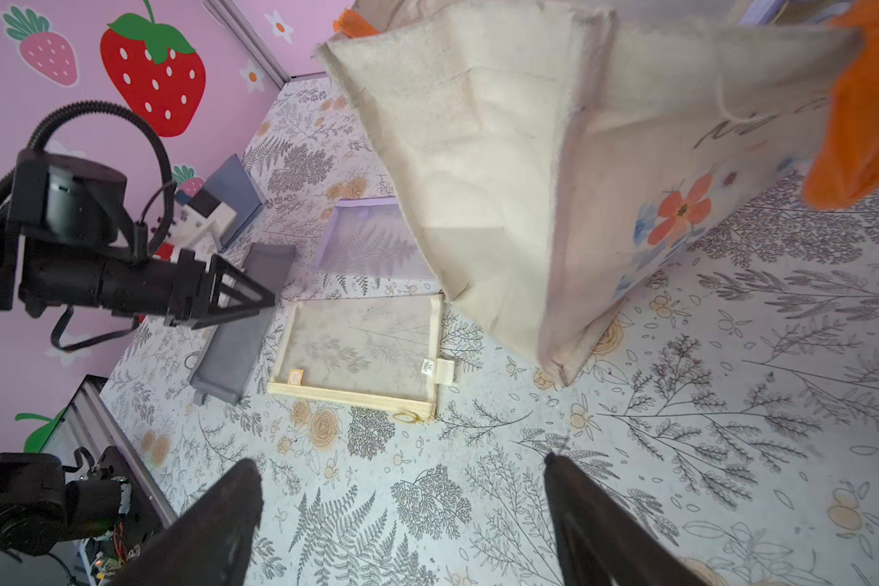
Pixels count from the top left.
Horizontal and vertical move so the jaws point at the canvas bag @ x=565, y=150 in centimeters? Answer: Right by 6.5 centimeters, up by 7.3 centimeters
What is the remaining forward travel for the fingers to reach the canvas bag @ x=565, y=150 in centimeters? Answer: Approx. 8.3 centimeters
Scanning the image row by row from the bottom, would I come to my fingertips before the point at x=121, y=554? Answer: No
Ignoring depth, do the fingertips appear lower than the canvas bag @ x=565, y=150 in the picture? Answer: Yes
